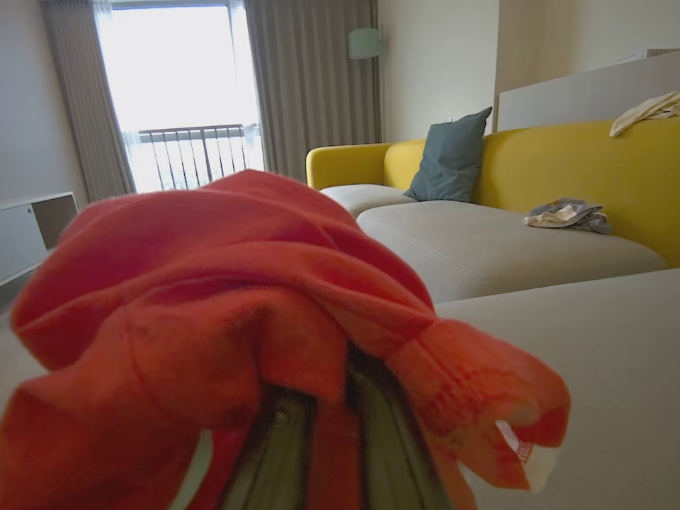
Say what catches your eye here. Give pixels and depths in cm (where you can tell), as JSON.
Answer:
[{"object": "red fabric", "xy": [221, 304]}, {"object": "blue-grey cushion", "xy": [452, 160], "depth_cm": 168.0}]

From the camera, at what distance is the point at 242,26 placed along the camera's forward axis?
10.618 ft

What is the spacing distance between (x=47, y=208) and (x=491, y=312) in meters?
2.453

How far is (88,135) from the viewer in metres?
3.057

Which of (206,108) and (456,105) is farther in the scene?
(206,108)

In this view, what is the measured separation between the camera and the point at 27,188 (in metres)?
2.355

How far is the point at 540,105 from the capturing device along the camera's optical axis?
63.65 inches

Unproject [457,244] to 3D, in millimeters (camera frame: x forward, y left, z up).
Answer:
(983, -326, 27)

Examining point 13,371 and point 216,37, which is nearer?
point 13,371

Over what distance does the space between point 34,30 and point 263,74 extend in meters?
1.805

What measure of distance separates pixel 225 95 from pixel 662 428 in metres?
3.835

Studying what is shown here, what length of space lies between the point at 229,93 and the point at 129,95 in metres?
0.903

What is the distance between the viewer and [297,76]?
135.63 inches

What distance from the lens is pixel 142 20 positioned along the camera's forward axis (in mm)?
3081

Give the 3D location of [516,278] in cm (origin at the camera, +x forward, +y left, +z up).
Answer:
(77.9, -38.6, -5.3)

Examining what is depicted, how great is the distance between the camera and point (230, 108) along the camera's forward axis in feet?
11.415

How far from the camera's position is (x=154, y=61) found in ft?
10.470

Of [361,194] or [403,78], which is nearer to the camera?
[361,194]
